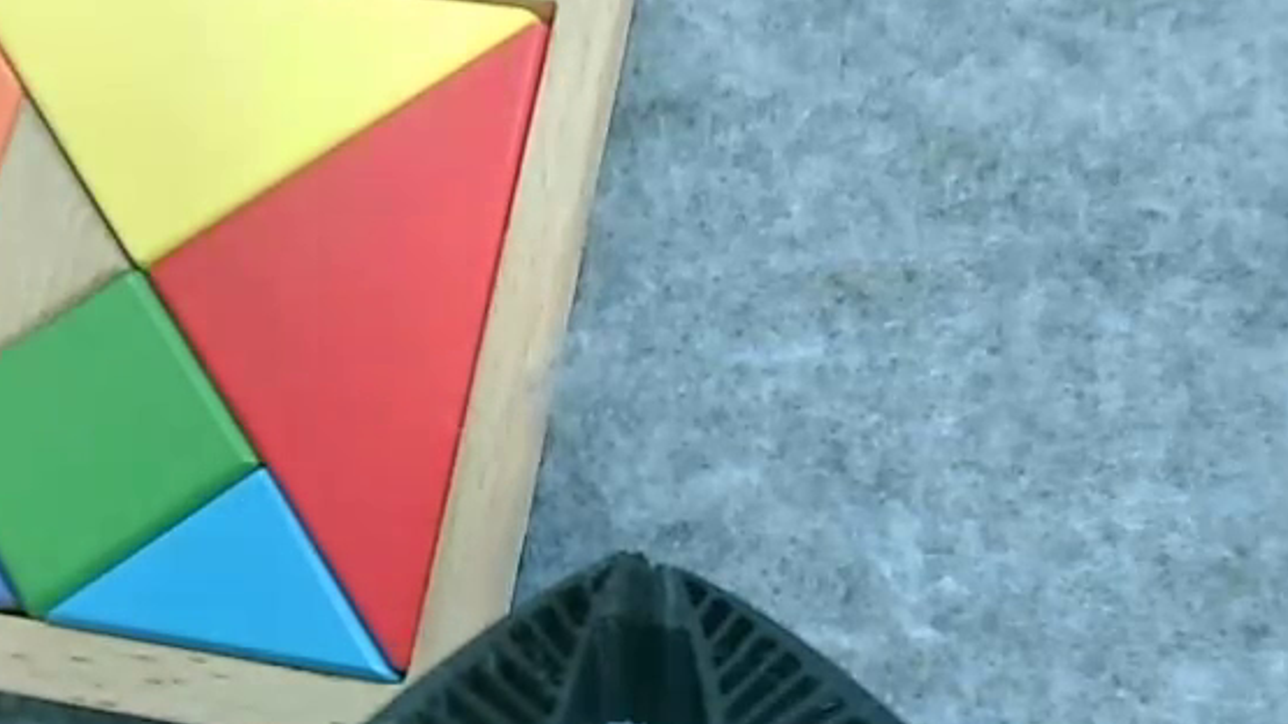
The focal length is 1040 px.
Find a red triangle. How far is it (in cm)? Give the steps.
Pixel: (330, 305)
Endpoints: (154, 277), (476, 349)
Span in pixels = √((476 - 154)² + (349 - 277)²) = 330 px
True span ≈ 4.6 cm
Distance from the camera = focal length × true span / span in pixels = 1040 × 4.6 / 330 = 14.5 cm
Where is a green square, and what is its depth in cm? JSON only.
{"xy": [93, 432], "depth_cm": 14.0}
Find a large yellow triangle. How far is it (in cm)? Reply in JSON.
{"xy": [186, 87], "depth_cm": 15.3}
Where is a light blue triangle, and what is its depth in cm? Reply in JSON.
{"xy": [233, 583], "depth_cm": 13.5}
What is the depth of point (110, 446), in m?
0.139
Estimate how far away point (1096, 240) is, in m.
0.153
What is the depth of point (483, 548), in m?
0.137
